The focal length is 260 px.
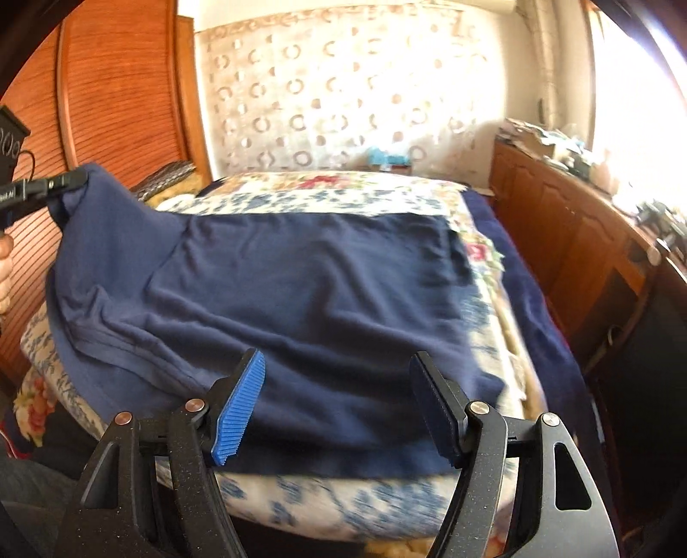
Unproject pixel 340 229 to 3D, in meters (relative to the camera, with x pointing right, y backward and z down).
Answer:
(0.005, -0.296, -0.062)

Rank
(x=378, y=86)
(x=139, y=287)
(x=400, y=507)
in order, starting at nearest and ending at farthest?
(x=400, y=507) → (x=139, y=287) → (x=378, y=86)

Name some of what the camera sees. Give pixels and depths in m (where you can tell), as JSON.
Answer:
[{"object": "blue-flowered cover", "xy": [326, 506], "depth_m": 0.104}, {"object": "wooden cabinet", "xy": [570, 240]}, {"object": "navy blue garment", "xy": [301, 292], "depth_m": 0.218}, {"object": "wooden headboard", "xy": [120, 94]}]

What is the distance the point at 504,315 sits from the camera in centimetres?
52.9

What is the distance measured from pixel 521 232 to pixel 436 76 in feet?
4.17

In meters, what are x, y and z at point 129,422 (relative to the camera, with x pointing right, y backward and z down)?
(-0.065, -0.056, 0.043)

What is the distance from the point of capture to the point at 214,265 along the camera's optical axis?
26.0cm

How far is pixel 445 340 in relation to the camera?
15.6 centimetres

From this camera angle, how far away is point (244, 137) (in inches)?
75.62

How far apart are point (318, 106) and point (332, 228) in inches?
75.74

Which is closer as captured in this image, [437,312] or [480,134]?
[437,312]

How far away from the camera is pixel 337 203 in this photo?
406 millimetres

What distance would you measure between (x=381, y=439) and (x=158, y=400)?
152 mm

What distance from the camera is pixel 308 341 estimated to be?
0.579 feet

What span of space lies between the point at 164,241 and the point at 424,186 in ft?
4.04

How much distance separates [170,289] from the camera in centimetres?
23.5

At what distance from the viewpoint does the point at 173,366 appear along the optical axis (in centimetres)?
16.0

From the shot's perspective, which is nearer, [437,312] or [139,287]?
[437,312]
